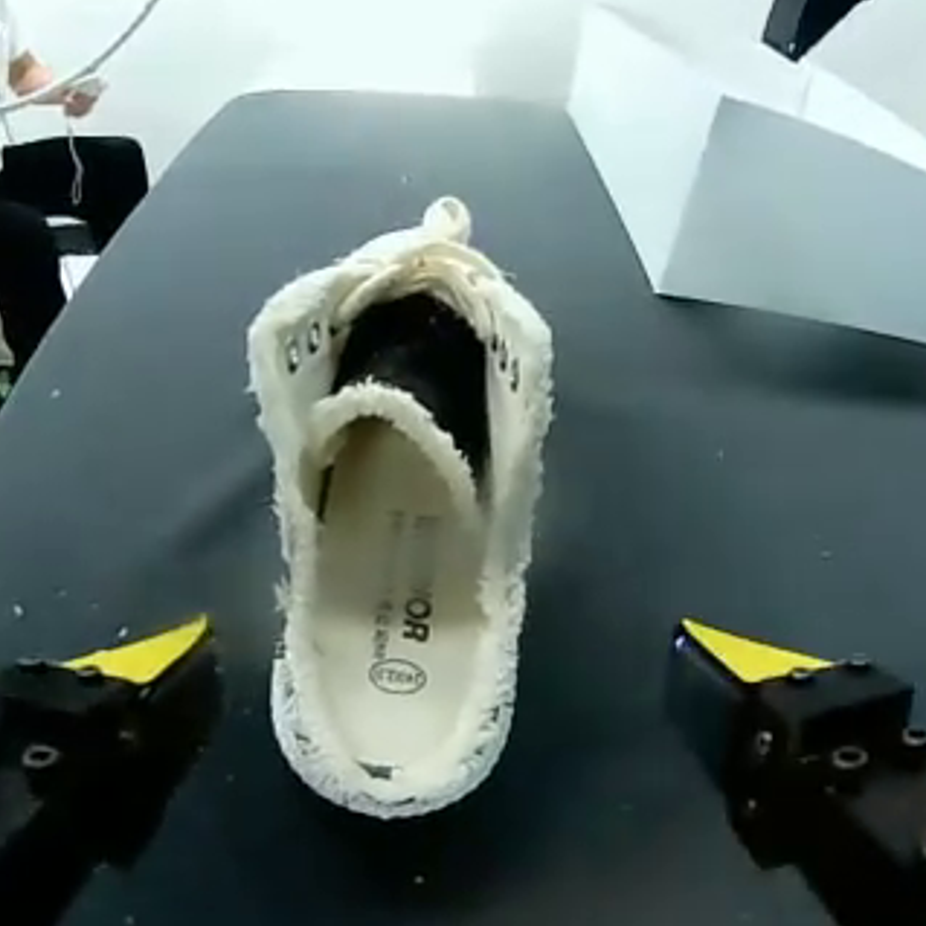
The true width of the shoe seen at (x=399, y=361) is 7.2 cm.
The depth of the shoe seen at (x=399, y=361) is 20.1 cm.
